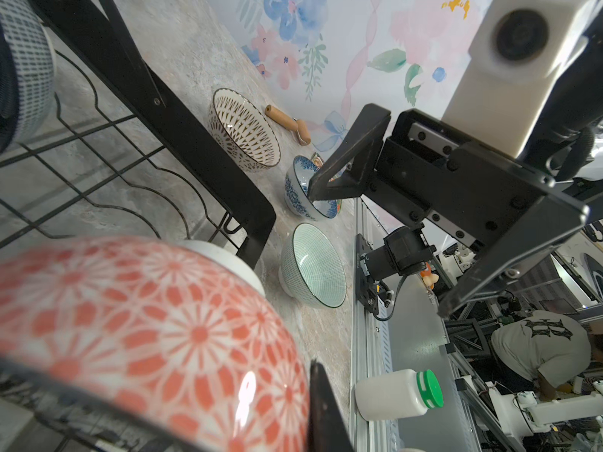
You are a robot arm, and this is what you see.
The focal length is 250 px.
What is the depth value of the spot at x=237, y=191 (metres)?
The estimated depth of the spot at x=237, y=191 from the camera is 0.283 m.
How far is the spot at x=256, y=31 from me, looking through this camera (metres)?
From the lens, the spot at x=256, y=31 is about 0.639 m away.
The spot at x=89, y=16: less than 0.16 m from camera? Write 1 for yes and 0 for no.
0
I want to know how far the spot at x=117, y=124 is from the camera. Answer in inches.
Along the camera's viewing axis, the spot at x=117, y=124 is 9.7 in out.
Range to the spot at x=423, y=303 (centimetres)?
In camera coordinates, the spot at x=423, y=303 has a depth of 83.4 cm.
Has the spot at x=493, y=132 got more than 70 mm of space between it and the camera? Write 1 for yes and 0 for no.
1
